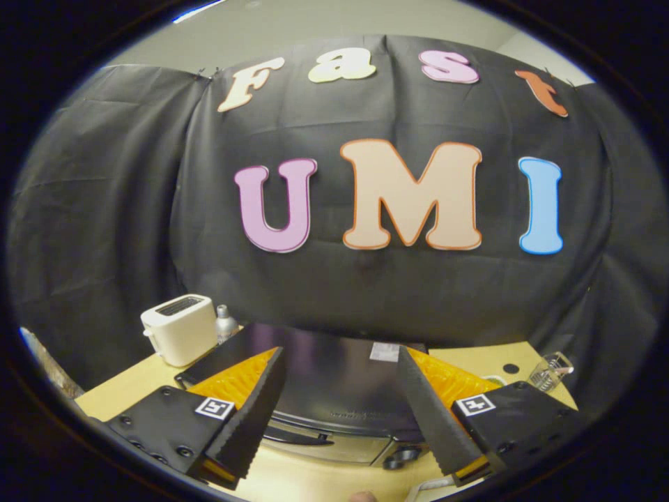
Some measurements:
depth separation the toaster oven at [340, 387] to the small grey bottle at [225, 323]: 0.214 meters.
depth reading for pixel [357, 208]: 0.566 meters.
pixel [451, 217] depth (from camera): 0.503 meters.
Distance (the toaster oven at [340, 387], the white pop-up toaster at [179, 329]): 0.429 meters.
